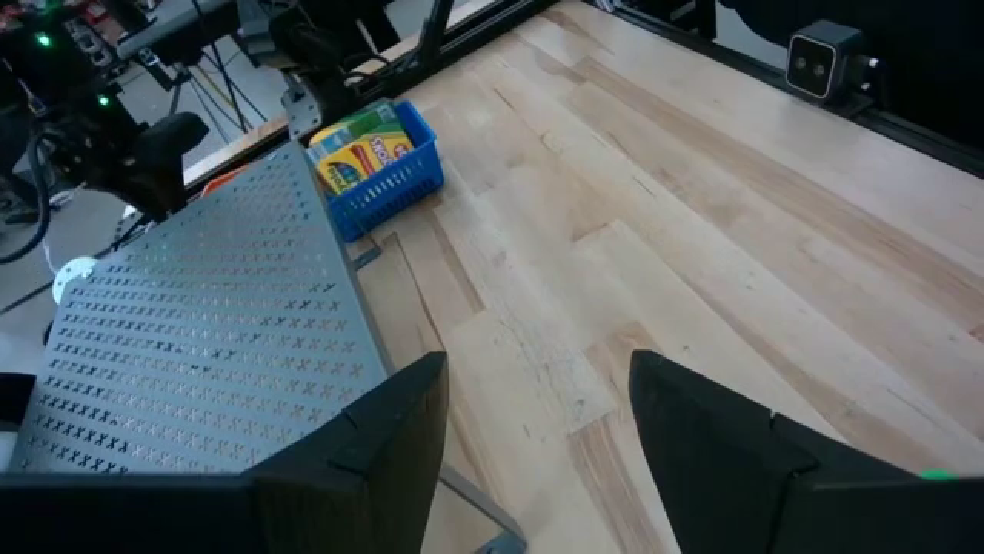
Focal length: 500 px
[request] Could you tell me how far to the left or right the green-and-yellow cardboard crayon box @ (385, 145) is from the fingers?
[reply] left by 0.13 m
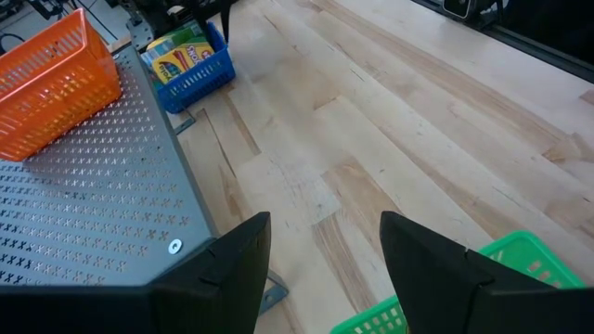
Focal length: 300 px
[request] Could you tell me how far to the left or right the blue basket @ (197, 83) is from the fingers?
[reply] left by 0.17 m
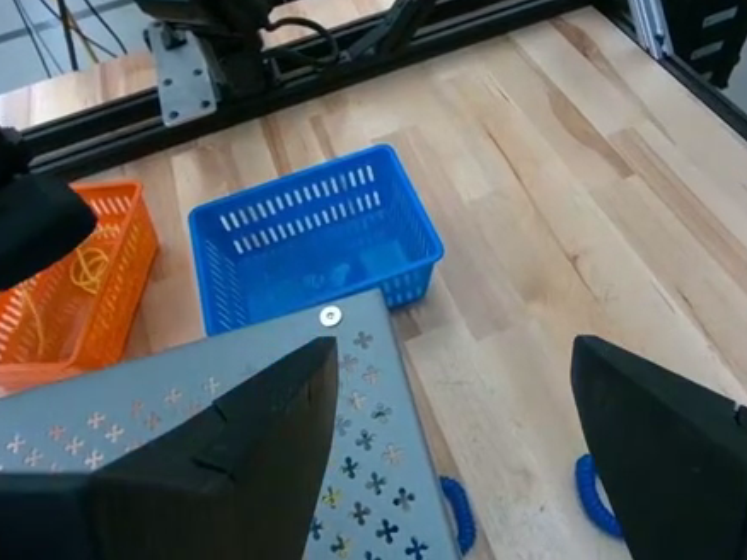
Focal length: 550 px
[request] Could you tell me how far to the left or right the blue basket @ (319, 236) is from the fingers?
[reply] left by 0.08 m
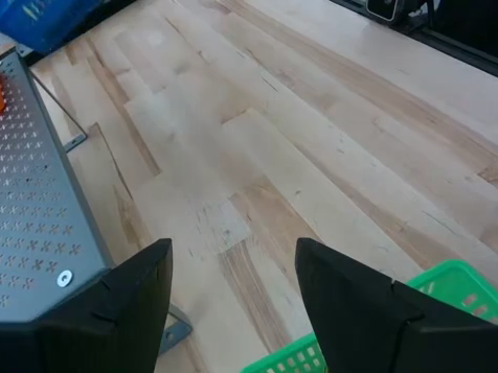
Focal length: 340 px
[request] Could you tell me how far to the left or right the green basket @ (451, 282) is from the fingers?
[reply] right by 0.14 m
